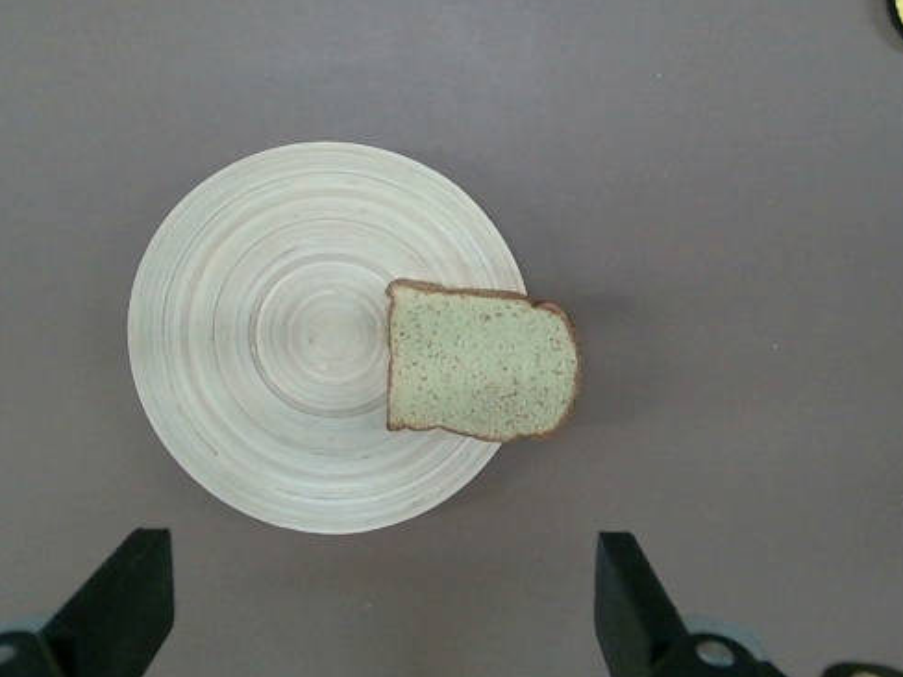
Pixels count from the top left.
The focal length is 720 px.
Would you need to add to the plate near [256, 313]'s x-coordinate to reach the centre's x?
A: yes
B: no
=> A: yes
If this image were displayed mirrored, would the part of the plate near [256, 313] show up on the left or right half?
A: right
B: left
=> A: right
